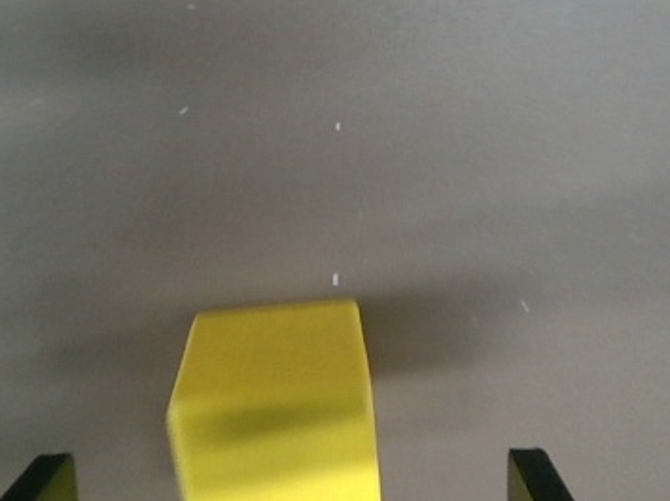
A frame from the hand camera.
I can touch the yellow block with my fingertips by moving 0.3in to the left, 0.1in up and 0.8in forward.
